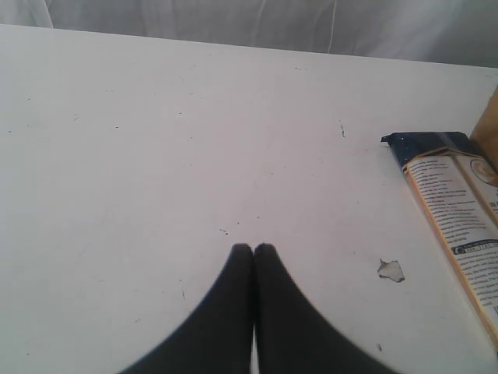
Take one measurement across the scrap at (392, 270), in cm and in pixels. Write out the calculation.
True size ≈ 2.0 cm
Opposite edges: (377, 269), (402, 272)
Size in pixels = √((402 − 377)² + (272 − 269)²) = 25 px
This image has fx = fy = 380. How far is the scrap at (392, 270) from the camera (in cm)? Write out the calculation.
Distance = focal length × true size ÷ size in pixels = 380 × 2.0 ÷ 25 = 30.4 cm
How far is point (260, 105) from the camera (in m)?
0.523
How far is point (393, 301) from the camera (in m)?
0.288
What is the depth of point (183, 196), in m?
0.364
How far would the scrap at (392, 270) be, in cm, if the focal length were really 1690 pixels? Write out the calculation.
Distance = focal length × true size ÷ size in pixels = 1690 × 2.0 ÷ 25 = 135.2 cm
